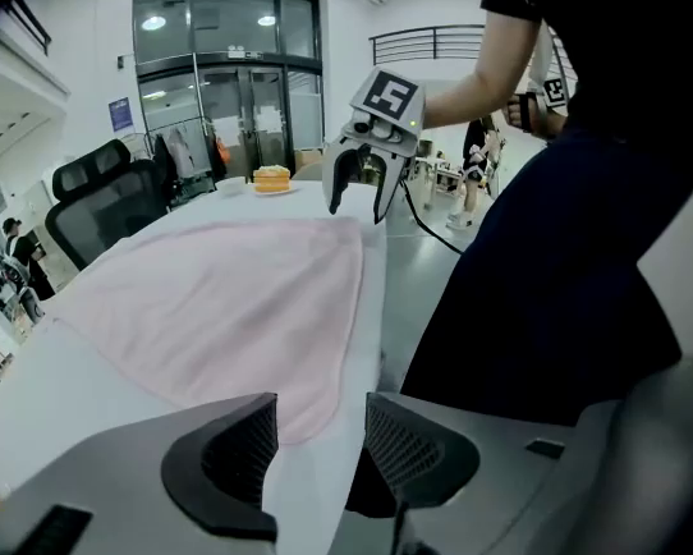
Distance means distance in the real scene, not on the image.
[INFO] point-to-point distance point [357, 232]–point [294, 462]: 315 mm.
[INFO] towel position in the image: [220, 303]
